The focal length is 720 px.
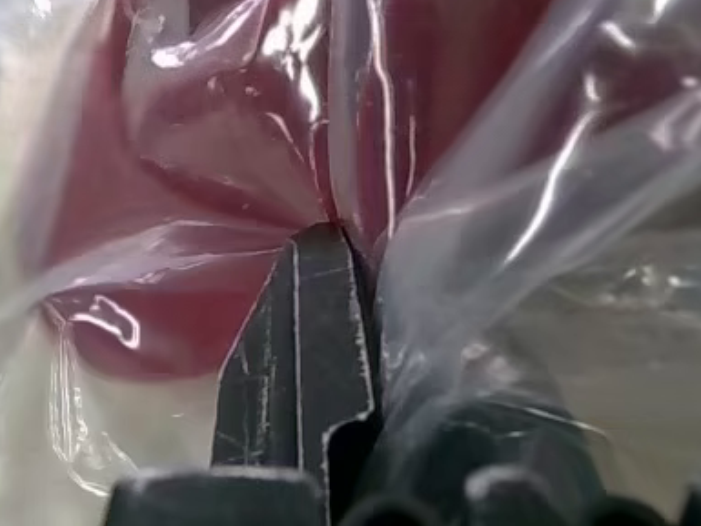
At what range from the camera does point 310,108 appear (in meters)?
0.105

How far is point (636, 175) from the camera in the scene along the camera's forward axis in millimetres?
109

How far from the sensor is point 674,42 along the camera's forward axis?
11.1 centimetres

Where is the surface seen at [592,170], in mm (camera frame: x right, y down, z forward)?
(36, -14, 108)

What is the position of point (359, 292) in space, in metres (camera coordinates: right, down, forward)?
(0.001, 0.003, 0.084)

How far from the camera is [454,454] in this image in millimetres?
73

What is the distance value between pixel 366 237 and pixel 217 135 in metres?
0.038

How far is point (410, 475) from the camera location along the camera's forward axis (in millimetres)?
71

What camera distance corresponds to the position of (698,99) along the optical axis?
11.1 cm

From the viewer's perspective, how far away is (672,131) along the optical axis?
0.111m

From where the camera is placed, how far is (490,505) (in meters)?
0.058

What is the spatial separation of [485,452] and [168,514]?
1.28 inches

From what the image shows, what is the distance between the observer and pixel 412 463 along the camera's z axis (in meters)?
0.071

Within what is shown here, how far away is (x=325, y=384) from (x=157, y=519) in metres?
0.021

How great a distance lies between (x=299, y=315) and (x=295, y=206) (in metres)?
0.034

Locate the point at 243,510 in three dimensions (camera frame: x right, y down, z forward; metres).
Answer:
(-0.008, 0.019, 0.057)
